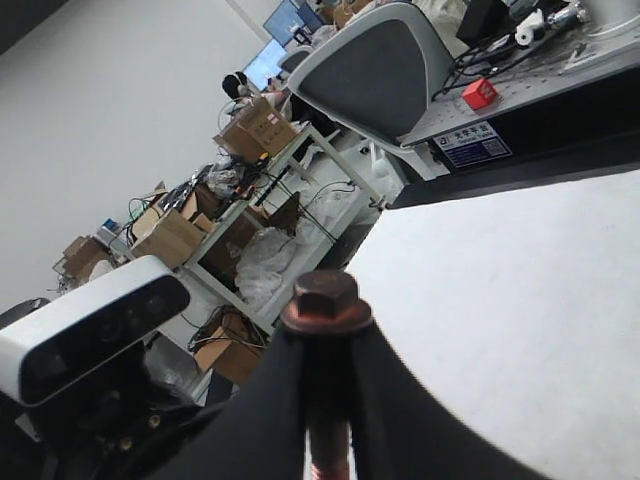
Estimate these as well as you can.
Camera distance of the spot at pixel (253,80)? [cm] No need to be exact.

Estimated at 362 cm.

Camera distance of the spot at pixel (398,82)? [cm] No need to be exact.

Estimated at 125 cm.

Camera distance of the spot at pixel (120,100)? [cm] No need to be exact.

Estimated at 337 cm.

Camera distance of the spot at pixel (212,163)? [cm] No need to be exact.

Estimated at 227 cm.

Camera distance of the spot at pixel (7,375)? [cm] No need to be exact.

Estimated at 20 cm.

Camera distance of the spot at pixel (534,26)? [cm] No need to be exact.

Estimated at 68 cm.

